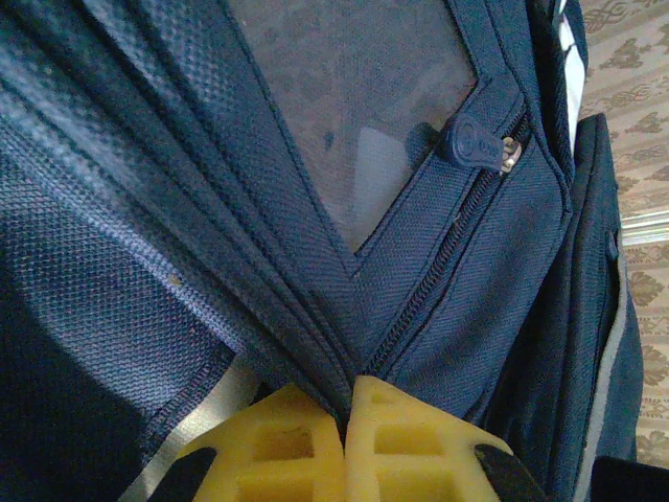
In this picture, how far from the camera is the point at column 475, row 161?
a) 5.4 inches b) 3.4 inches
a)
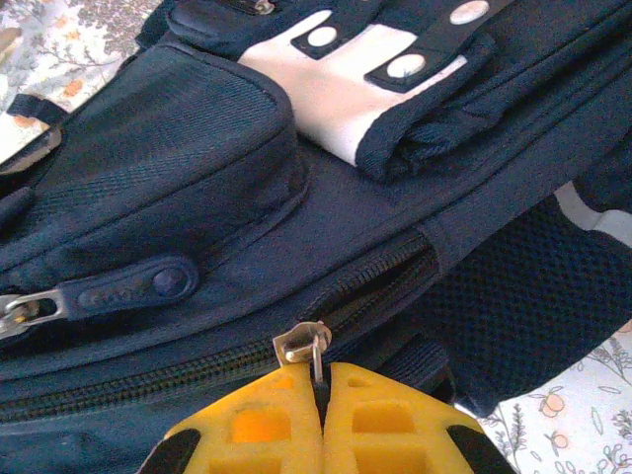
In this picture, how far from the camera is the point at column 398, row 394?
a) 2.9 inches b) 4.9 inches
a)
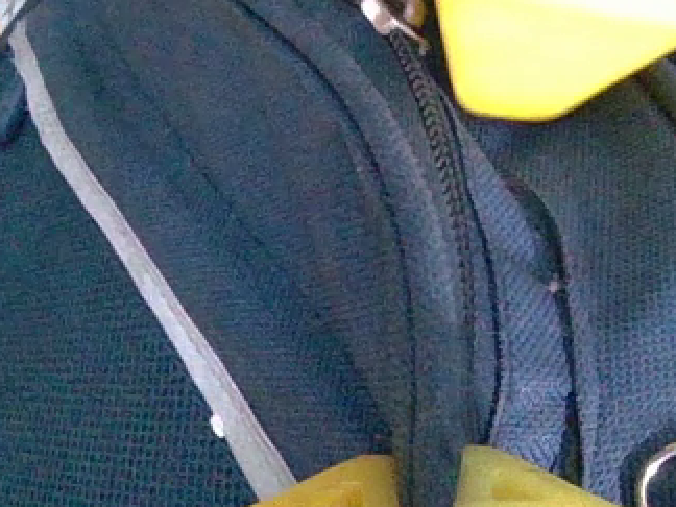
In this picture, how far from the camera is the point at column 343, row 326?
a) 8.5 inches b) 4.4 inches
b)
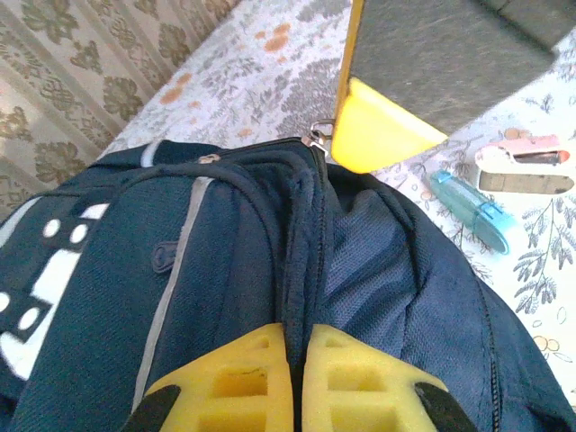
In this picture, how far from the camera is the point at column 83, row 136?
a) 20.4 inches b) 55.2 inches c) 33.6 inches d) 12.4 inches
a)
